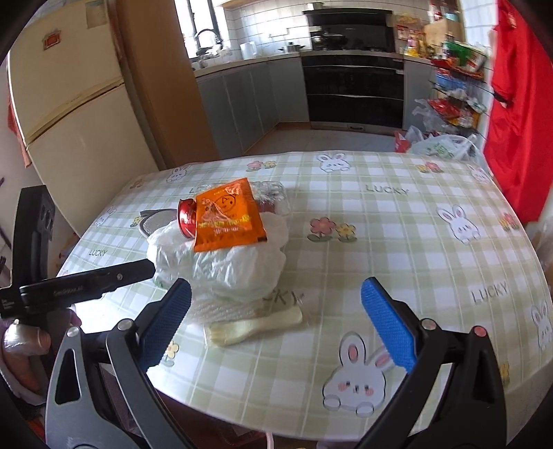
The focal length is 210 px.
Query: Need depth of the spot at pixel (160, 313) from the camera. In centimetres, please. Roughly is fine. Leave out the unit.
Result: 8
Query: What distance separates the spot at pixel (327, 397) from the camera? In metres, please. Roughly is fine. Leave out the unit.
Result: 0.16
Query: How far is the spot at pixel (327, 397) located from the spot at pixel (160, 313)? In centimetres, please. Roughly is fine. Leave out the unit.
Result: 20
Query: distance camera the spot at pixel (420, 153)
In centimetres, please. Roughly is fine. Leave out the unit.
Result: 95
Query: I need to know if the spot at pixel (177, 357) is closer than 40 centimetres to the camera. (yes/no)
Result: Yes.
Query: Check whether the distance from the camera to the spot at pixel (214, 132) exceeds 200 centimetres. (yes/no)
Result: No.
